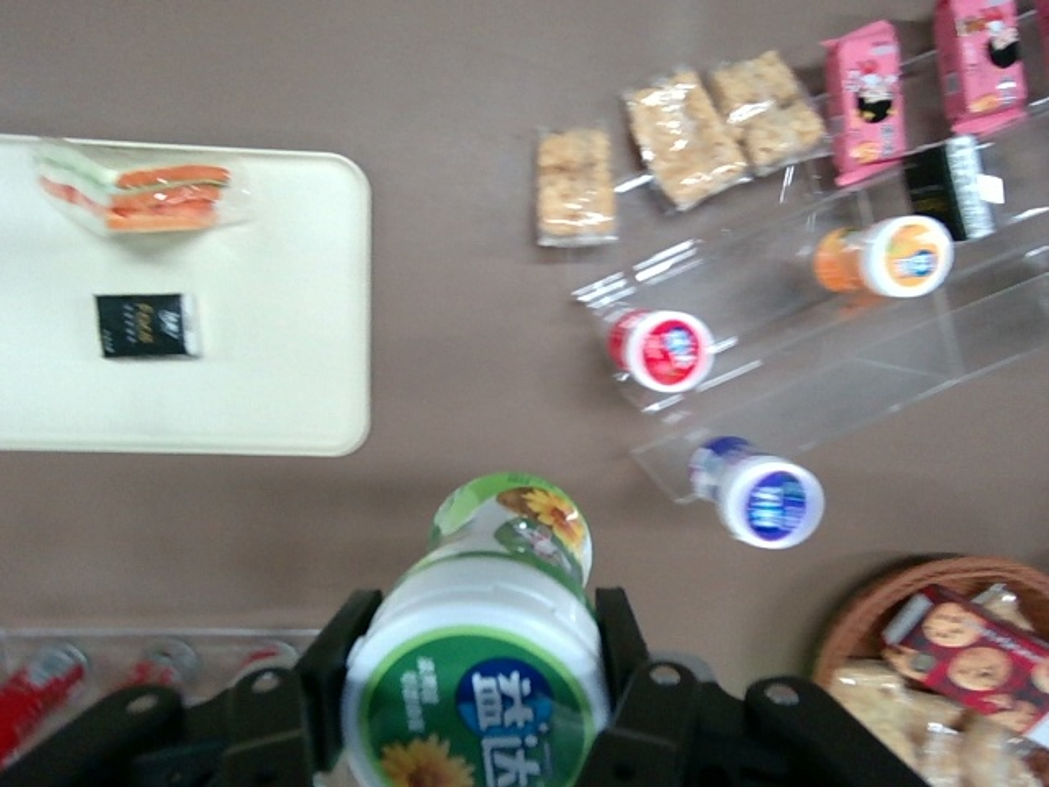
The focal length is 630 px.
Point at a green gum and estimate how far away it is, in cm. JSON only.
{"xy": [479, 664], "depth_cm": 11.5}
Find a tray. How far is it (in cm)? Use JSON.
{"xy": [264, 346], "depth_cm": 56.4}
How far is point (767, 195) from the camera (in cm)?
57.6
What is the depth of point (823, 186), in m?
0.57
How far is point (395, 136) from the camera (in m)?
0.55
